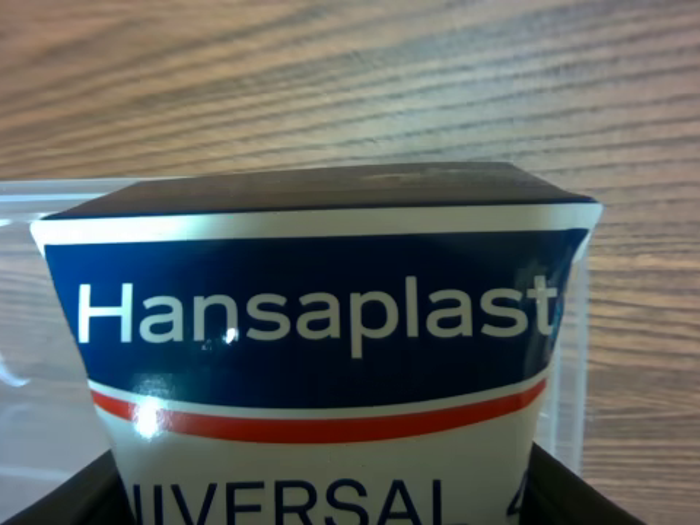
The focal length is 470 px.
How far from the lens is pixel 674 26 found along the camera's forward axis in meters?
0.208

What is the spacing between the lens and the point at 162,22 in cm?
23.6

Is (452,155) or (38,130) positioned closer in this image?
(452,155)

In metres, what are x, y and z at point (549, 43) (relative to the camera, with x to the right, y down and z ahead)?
(0.089, -0.098, 0.215)

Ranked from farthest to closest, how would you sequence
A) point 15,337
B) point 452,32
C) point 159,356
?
point 15,337 > point 452,32 > point 159,356

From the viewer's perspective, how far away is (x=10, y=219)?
0.860 ft

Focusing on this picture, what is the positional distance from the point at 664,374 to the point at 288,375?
23.4 cm

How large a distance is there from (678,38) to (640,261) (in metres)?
0.097

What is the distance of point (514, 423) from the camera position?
0.062 meters

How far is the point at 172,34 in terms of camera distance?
0.236 meters

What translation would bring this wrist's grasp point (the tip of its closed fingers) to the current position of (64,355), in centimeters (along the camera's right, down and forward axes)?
(-16.3, 2.1, 17.5)

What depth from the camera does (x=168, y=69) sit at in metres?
0.239

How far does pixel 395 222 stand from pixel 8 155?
0.288m

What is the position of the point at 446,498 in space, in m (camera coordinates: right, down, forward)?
(0.012, 0.030, 0.061)

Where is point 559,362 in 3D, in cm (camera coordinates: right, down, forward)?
(10.1, 4.8, 23.5)

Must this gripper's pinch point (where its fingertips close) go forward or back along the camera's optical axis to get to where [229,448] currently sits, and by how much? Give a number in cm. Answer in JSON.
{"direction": "back", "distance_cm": 3.5}

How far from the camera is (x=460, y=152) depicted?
0.227 meters

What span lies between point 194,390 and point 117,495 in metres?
0.019

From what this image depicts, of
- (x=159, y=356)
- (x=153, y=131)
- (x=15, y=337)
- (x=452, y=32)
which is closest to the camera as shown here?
(x=159, y=356)

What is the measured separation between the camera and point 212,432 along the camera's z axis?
5.9 cm

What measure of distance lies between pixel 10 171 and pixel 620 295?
32.9cm

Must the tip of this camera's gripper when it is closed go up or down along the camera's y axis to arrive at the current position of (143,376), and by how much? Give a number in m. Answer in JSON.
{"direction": "up", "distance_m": 0.020}

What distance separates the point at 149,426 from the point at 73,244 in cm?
2.5

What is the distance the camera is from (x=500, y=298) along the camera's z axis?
0.194 ft

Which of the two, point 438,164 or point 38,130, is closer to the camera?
point 438,164

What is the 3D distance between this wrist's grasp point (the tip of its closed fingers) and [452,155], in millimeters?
167

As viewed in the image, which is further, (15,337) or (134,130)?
(15,337)
